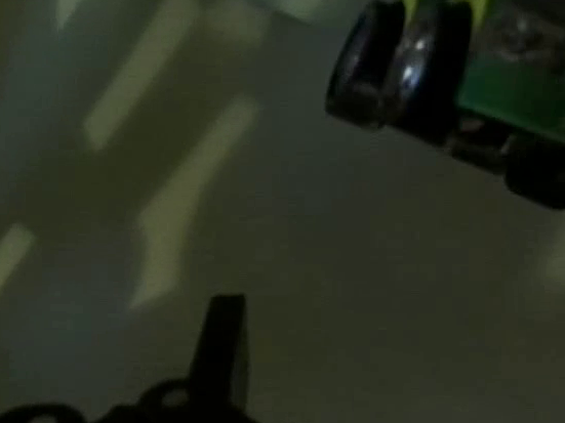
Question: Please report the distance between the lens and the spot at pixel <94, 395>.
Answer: About 0.245 m.

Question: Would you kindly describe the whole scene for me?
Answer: The view shows a dim, plain greyish surface with slanting streaks of pale light on the left. A dark object with shiny black rounded parts and patches of green and yellow is cut off at the top right. A black silhouette, probably part of the gripper, rises from the bottom left edge.

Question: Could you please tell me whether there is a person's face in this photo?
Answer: No, there isn't.

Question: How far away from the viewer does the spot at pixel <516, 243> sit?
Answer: About 0.231 m.

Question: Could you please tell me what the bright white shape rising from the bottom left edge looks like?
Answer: The shape rising from the bottom left edge is actually black, and it looks like an upright bar beside some rounded parts.

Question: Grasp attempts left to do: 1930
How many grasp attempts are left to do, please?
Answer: There are 1930 grasp attempts left to do.

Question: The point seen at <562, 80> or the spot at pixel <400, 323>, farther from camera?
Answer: The spot at pixel <400, 323>.

